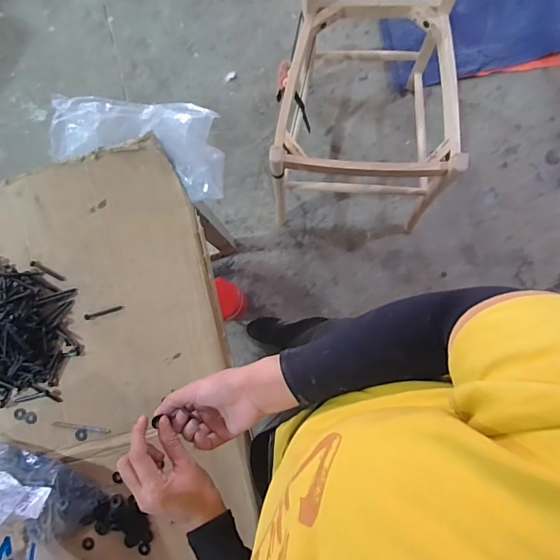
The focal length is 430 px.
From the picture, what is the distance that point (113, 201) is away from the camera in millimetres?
674

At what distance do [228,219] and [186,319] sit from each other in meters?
0.877

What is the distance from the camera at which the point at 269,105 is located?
5.086 feet

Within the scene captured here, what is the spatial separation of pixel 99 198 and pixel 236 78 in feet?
3.470

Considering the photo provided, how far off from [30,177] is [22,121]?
1.158 m

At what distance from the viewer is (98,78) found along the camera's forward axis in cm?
156.5

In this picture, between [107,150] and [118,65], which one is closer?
[107,150]

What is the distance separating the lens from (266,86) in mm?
1539

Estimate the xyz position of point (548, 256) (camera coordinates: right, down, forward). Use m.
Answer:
(0.836, -0.068, 1.424)

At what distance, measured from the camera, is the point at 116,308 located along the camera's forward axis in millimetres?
657

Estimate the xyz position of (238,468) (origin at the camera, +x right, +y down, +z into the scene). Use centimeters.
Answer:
(-6.3, 28.1, 61.9)

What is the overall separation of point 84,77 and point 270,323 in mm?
1149

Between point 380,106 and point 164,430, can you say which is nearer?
point 164,430

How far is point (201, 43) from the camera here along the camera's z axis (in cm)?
154.3

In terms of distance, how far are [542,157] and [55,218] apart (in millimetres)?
1491

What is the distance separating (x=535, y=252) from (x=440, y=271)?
0.955 ft

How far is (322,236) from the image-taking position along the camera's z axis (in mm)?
1468

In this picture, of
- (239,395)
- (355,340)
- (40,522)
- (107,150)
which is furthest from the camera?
(107,150)

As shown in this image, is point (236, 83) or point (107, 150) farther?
point (236, 83)

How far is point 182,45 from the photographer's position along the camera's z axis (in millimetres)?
1553

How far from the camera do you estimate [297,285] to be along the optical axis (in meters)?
1.446

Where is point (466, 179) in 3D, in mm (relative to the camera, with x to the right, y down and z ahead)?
(592, -318, 1448)

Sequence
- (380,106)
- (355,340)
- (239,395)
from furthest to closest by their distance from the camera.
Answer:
1. (380,106)
2. (239,395)
3. (355,340)
